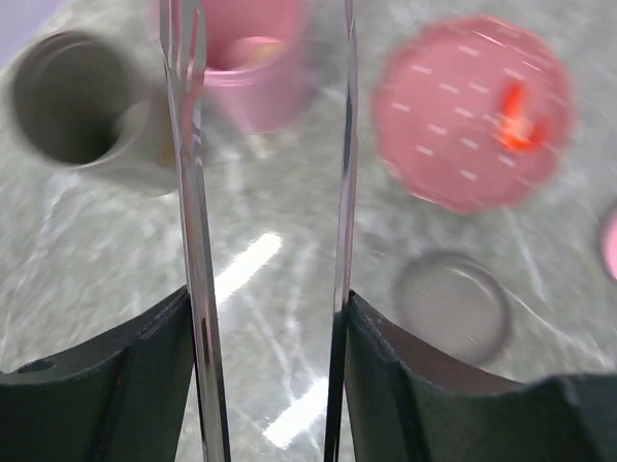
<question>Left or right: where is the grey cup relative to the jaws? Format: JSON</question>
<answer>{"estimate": "left"}</answer>
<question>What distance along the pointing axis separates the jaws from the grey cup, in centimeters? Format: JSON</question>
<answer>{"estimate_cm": 25.5}</answer>
